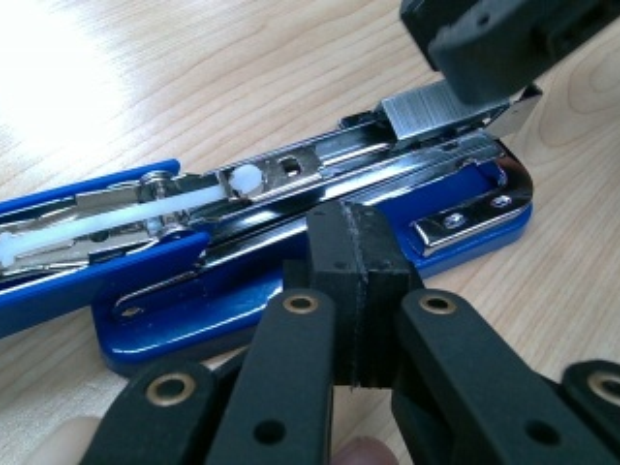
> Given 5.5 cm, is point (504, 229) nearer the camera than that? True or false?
False
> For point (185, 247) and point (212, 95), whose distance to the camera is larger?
Point (212, 95), it's more distant.
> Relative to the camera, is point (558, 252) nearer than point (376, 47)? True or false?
True
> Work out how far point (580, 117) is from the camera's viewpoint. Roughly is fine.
I'd estimate 18 cm.
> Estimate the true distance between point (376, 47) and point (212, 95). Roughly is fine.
Straight line: 8 cm.
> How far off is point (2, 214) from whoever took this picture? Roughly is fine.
I'd estimate 9 cm.
